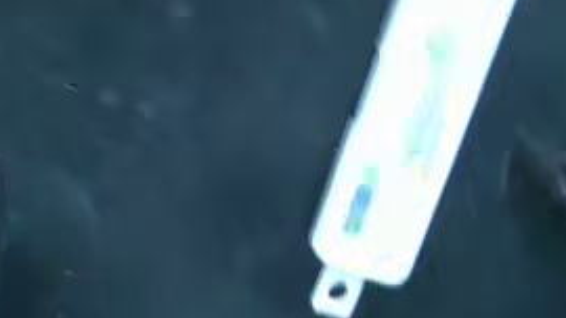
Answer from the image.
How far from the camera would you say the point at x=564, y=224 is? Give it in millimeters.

105

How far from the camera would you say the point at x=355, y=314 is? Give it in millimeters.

252

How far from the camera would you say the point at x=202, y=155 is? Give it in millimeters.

235

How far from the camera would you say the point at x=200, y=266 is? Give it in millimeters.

238

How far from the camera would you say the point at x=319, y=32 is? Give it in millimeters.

240

